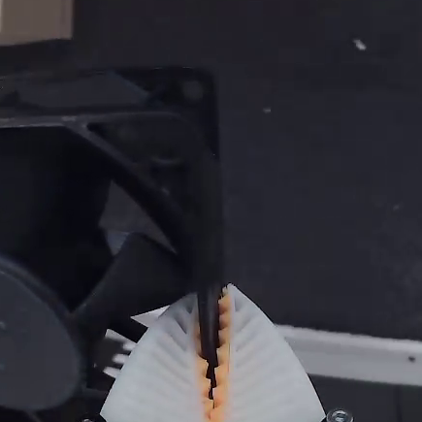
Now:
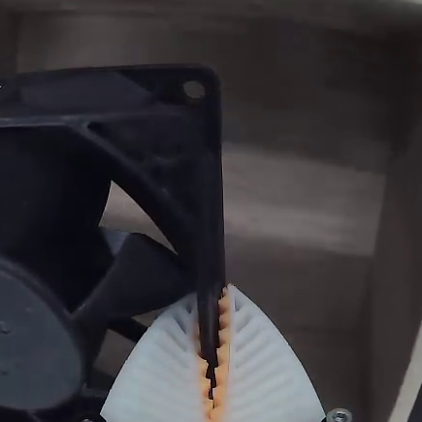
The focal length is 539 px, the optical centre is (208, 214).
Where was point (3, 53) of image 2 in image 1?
out of view
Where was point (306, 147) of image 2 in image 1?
out of view
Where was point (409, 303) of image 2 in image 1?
out of view
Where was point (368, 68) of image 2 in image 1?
out of view
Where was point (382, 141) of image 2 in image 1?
out of view
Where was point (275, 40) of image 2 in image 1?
out of view
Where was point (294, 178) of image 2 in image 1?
out of view
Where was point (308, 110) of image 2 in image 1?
out of view
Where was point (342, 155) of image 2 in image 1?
out of view
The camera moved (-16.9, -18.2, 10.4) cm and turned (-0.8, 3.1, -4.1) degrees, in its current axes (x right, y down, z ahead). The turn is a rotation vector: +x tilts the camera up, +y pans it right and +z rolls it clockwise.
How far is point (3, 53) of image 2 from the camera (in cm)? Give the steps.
Match in image 1: out of view, so can't triangulate
Depth by eye ≈ 20.1 cm
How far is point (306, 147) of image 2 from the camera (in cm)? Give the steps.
Match in image 1: out of view, so can't triangulate
Depth by eye ≈ 20.7 cm
